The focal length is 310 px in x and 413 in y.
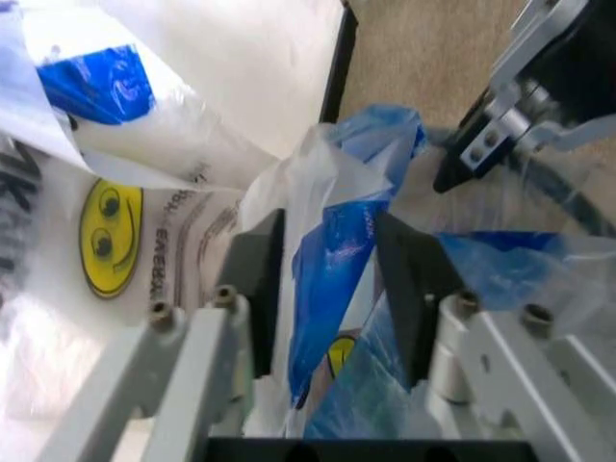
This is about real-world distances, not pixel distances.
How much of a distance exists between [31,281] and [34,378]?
2.79 inches

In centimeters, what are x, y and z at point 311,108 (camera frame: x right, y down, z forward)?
(1.2, -18.7, 61.4)

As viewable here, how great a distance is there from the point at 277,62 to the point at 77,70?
0.338m

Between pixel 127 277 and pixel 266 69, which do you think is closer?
pixel 127 277

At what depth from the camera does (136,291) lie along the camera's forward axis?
335 mm

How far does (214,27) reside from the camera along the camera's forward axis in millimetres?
437

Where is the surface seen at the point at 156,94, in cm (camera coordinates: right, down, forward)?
(-13.8, -9.7, 28.6)

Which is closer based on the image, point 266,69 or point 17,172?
point 17,172

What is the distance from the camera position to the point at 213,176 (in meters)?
0.367

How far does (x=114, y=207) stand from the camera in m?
0.332

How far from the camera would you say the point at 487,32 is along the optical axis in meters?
0.525

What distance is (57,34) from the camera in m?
0.251

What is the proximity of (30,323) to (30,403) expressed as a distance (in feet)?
0.204

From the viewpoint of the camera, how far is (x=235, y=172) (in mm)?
377

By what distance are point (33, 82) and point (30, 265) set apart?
0.134m

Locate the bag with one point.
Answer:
(332, 250)

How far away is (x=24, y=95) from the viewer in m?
0.197
